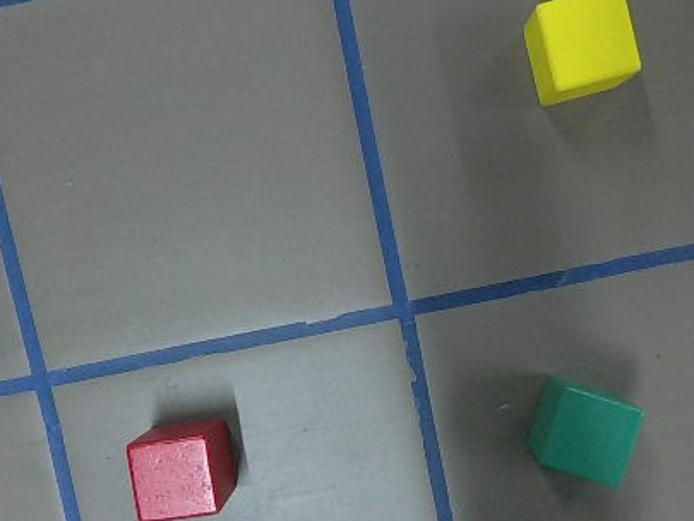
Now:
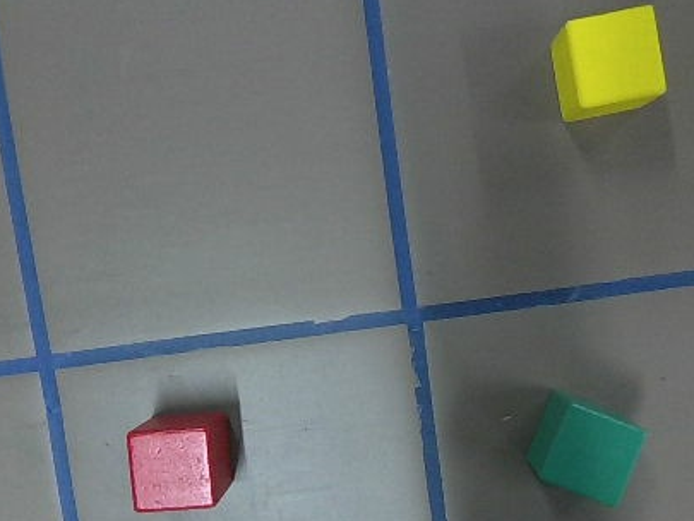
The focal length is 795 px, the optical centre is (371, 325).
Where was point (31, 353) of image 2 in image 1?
[27, 372]
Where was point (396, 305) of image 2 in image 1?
[386, 301]
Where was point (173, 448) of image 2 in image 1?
[174, 457]
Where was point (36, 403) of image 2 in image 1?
[35, 422]
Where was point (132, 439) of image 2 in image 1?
[132, 451]
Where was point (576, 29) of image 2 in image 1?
[547, 13]
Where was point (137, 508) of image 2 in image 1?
[142, 519]
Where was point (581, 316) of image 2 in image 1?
[572, 299]
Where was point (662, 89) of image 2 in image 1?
[637, 68]
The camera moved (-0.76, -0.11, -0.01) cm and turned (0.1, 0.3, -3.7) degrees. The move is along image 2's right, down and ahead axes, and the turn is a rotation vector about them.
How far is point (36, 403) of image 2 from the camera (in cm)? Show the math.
Same point in image 1: (35, 422)
Lens distortion: small
With the camera's turn undone = (35, 422) rotated by (-0.1, -0.3, 3.7) degrees = (24, 402)
Parallax in x = 24 - 36 = -12 px
Pixels from centre = 24 - 371 = -347 px
Depth = (focal length * move right - pixels from centre * move ahead) / parallax = (795 * (-0.76) - (-347) * (-0.01)) / (-12) = (-604.2 - 3.47) / (-12) = -607.67 / (-12) = 50.6 cm
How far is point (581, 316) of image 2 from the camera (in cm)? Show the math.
Same point in image 1: (572, 299)
Lens distortion: small
With the camera's turn undone = (572, 299) rotated by (-0.1, -0.3, 3.7) degrees = (569, 313)
Parallax in x = 569 - 581 = -12 px
Pixels from centre = 569 - 371 = 198 px
Depth = (focal length * move right - pixels from centre * move ahead) / parallax = (795 * (-0.76) - 198 * (-0.01)) / (-12) = (-604.2 - (-1.98)) / (-12) = -602.22 / (-12) = 50.2 cm
